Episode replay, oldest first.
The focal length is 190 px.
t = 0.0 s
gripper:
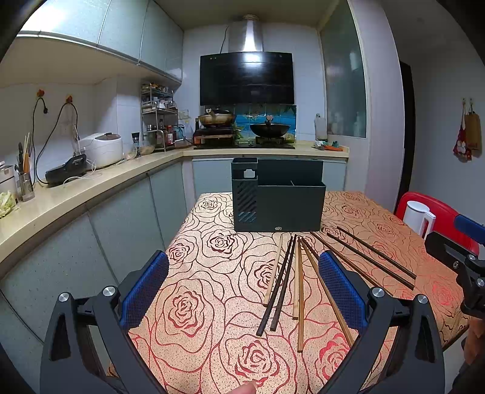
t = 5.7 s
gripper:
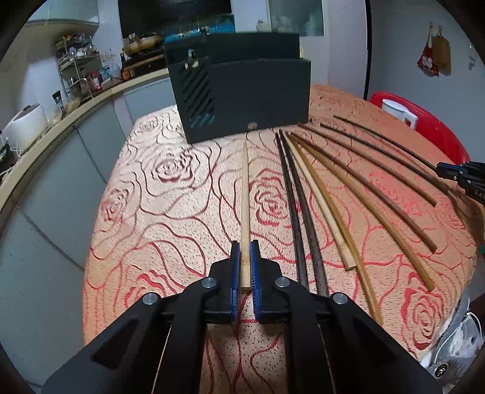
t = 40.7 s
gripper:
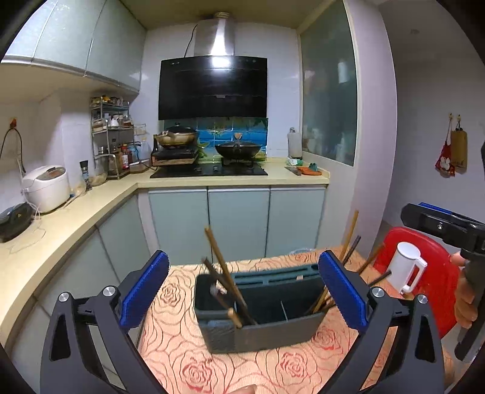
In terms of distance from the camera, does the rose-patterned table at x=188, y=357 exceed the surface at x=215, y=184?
No
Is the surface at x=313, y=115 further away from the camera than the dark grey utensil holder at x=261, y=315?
Yes
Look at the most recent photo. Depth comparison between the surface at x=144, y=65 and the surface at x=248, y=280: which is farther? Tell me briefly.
The surface at x=144, y=65 sits farther back.
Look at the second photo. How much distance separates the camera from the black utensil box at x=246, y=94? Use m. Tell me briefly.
It's about 0.233 m away.
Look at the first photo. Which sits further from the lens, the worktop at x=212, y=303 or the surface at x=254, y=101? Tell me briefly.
The surface at x=254, y=101 is the more distant one.
